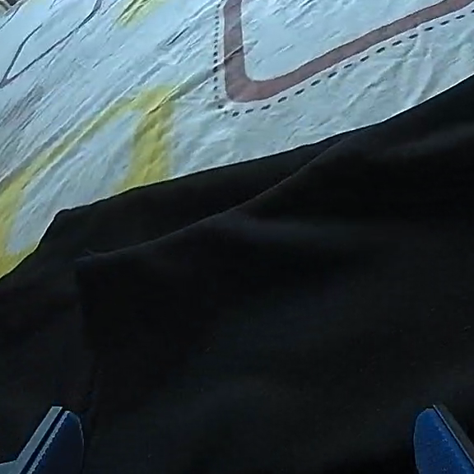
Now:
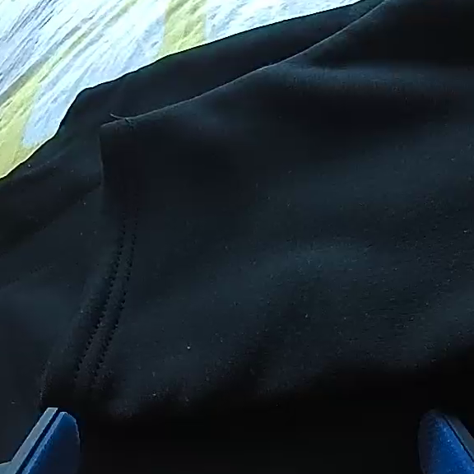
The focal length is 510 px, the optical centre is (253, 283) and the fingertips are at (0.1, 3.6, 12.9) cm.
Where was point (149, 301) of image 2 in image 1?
[119, 416]
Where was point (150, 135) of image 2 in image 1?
[117, 271]
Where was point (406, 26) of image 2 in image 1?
[331, 183]
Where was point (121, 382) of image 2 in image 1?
out of view
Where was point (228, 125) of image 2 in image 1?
[182, 268]
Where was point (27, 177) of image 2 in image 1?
[12, 289]
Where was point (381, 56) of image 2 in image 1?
[311, 208]
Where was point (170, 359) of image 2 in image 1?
[134, 465]
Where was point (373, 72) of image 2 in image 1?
[303, 223]
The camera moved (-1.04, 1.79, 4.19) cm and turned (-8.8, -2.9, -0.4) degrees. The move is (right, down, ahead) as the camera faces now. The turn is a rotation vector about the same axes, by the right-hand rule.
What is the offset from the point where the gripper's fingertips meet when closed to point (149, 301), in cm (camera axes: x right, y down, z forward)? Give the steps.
Same point in image 1: (119, 416)
Lens distortion: too large to triangulate
Depth by eye ≈ 16.8 cm
Right of the camera = (x - centre x) · depth / focal length = (149 - 253) · 16.8 / 510 = -3.4 cm
Down from the camera = (y - centre y) · depth / focal length = (301 - 283) · 16.8 / 510 = 0.6 cm
Offset = (right, down, depth) - fingertips = (-3.4, 0.6, 16.8) - (0.1, 3.6, 12.9) = (-3.5, -3.0, 3.9) cm
Would closing now pinch that exact spot? no
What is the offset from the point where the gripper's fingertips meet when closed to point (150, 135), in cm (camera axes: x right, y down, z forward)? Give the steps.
Same point in image 1: (117, 271)
Lens distortion: too large to triangulate
Depth by eye ≈ 19.0 cm
Right of the camera ≈ -4.0 cm
Down from the camera ≈ -5.8 cm
Offset = (right, down, depth) - fingertips = (-4.0, -5.8, 19.0) - (0.1, 3.6, 12.9) = (-4.1, -9.4, 6.1) cm
Would closing now pinch that exact spot? no
